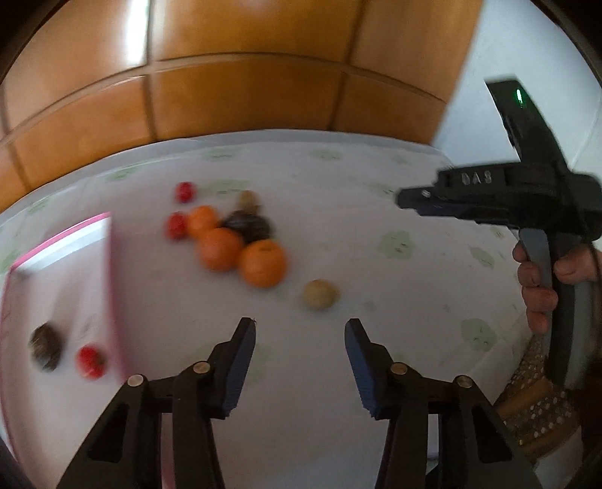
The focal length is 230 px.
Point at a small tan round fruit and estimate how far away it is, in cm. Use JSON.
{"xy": [320, 294], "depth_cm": 19.1}
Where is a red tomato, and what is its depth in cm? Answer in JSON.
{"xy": [184, 189], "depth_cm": 24.3}
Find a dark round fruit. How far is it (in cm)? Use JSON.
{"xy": [254, 228], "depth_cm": 20.7}
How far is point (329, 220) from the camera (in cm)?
27.7
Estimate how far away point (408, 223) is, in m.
0.31
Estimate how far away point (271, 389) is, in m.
0.15
